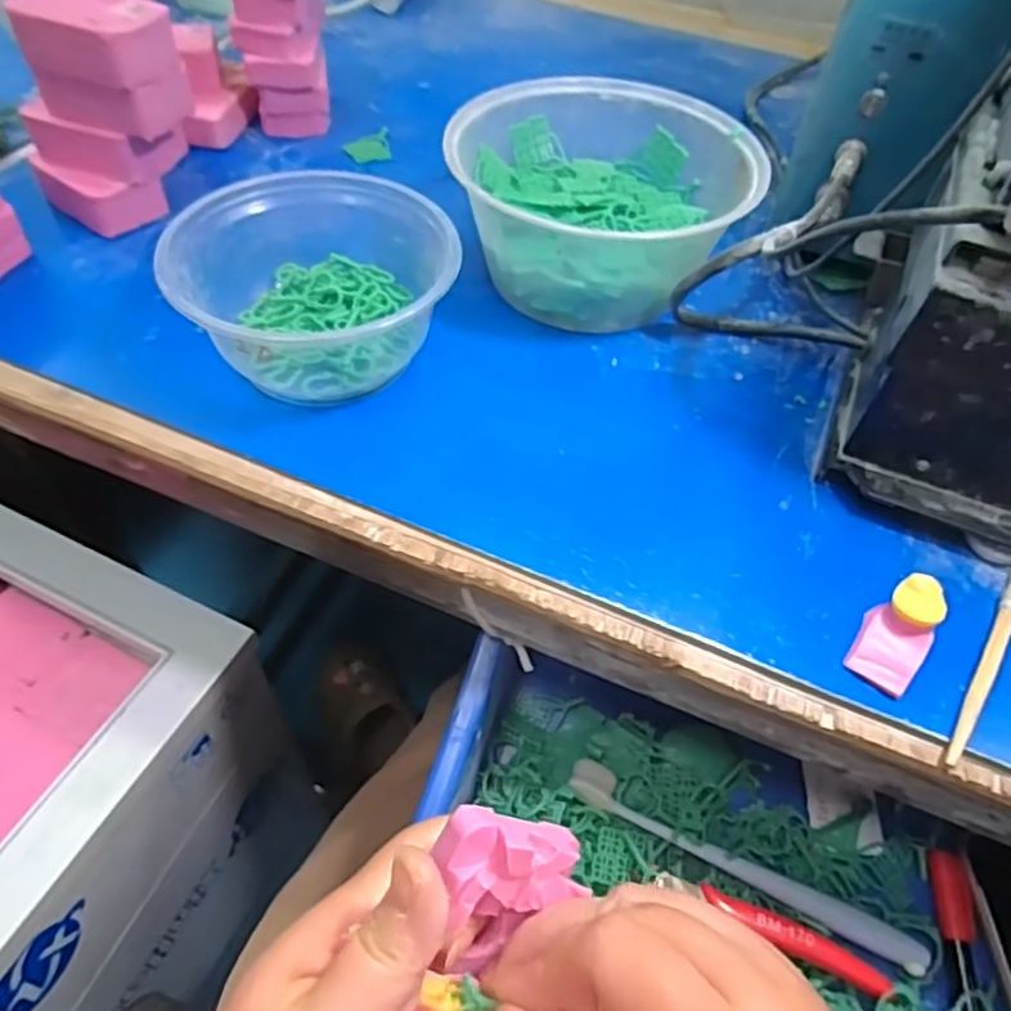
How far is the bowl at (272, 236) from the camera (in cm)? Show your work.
Opposite edges: (152, 267), (460, 267)
Actual size across the line of sight: about 15.4 cm
Size in the image = 460 - 152 = 308 px
Focal length: about 730 px
Depth = focal length * actual size / size in the image = 730 * 15.4 / 308 = 36.5 cm
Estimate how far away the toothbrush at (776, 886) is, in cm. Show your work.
Opposite edges: (571, 772), (926, 968)
Actual size across the line of sight: about 20.1 cm
Size in the image = sqrt((926 - 571)^2 + (968 - 772)^2) = 406 px
Depth = focal length * actual size / size in the image = 730 * 20.1 / 406 = 36.1 cm
